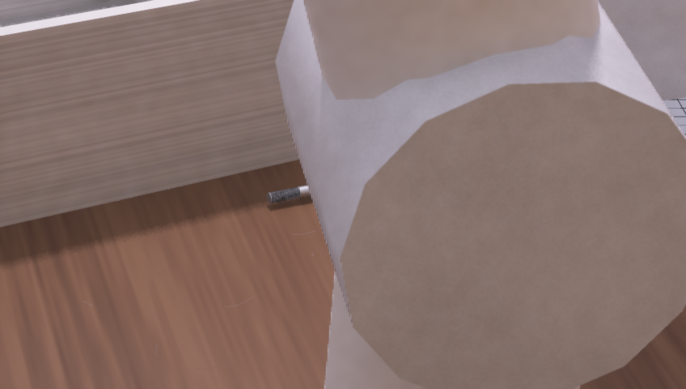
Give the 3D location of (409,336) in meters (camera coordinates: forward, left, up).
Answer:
(0.462, -0.015, -0.032)

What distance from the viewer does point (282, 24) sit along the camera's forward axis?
83.9 centimetres

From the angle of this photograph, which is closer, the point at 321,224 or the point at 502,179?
the point at 502,179

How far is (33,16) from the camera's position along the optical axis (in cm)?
97.1

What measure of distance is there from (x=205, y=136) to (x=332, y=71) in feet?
1.269

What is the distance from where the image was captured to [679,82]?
946 mm

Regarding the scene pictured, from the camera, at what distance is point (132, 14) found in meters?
0.798

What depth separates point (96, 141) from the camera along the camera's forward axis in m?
0.819

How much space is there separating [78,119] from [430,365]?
0.371m

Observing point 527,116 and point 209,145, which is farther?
point 209,145

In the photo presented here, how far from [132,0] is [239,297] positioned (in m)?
0.257

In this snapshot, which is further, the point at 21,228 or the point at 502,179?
the point at 21,228

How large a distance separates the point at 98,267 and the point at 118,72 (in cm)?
7.9

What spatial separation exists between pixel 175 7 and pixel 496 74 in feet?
1.269

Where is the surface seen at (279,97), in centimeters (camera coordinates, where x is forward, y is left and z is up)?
(85.7, 2.7, 4.1)

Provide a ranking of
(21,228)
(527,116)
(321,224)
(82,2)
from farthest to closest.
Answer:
(82,2) > (21,228) > (321,224) > (527,116)

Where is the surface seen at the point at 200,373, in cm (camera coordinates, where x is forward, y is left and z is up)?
(74.2, 5.2, -6.5)

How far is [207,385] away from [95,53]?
0.485ft

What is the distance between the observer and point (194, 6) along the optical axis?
2.663ft

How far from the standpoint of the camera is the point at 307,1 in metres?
0.464

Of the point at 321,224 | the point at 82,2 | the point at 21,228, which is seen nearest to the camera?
the point at 321,224

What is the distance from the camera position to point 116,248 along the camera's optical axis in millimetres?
809

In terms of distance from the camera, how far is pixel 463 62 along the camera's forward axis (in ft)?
1.457
